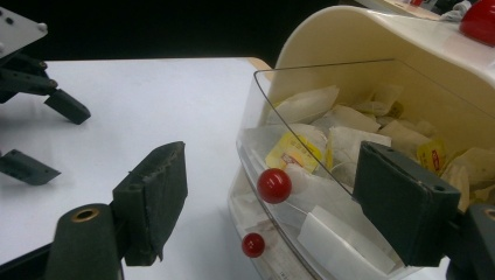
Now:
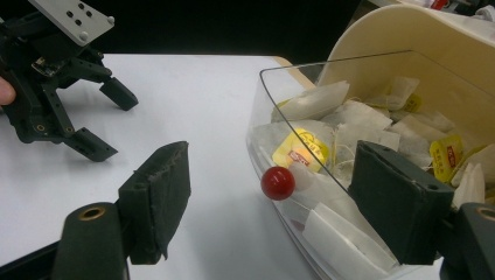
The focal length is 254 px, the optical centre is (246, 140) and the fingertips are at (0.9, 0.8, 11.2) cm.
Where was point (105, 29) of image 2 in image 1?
[35, 38]
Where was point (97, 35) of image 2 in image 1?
[23, 45]
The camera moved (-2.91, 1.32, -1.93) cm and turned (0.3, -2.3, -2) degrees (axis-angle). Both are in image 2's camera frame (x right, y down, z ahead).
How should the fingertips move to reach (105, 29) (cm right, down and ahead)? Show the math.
Match in image 1: (35, 38)
Lens distortion: small
With the camera's turn undone = (35, 38) rotated by (-0.3, 2.3, 2) degrees = (56, 36)
Disparity in x = 56 - 105 = -49 px
Pixels from centre = 56 - 246 = -190 px
Depth = (focal length * move right - pixels from centre * move ahead) / disparity = (254 * (-2.91) - (-190) * (-1.93)) / (-49) = (-739.14 - 366.7) / (-49) = -1105.84 / (-49) = 22.6 cm
Right of the camera = (x - centre x) * depth / focal length = (105 - 246) * 22.6 / 254 = -12.5 cm
Down from the camera = (y - centre y) * depth / focal length = (29 - 140) * 22.6 / 254 = -9.9 cm
Offset = (right, down, depth) - fingertips = (-12.5, -9.9, 22.6) - (0.9, 0.8, 11.2) = (-13.4, -10.7, 11.4) cm
Would the fingertips close on that exact spot? no
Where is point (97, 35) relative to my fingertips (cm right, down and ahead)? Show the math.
Match in image 1: (23, 45)
Lens distortion: small
With the camera's turn undone = (23, 45) rotated by (-0.3, 2.3, 2) degrees = (44, 42)
Disparity in x = 44 - 97 = -53 px
Pixels from centre = 44 - 246 = -202 px
Depth = (focal length * move right - pixels from centre * move ahead) / disparity = (254 * (-2.91) - (-202) * (-1.93)) / (-53) = (-739.14 - 389.86) / (-53) = -1129 / (-53) = 21.3 cm
Right of the camera = (x - centre x) * depth / focal length = (97 - 246) * 21.3 / 254 = -12.5 cm
Down from the camera = (y - centre y) * depth / focal length = (35 - 140) * 21.3 / 254 = -8.8 cm
Offset = (right, down, depth) - fingertips = (-12.5, -8.8, 21.3) - (0.9, 0.8, 11.2) = (-13.4, -9.6, 10.1) cm
Would the fingertips close on that exact spot? no
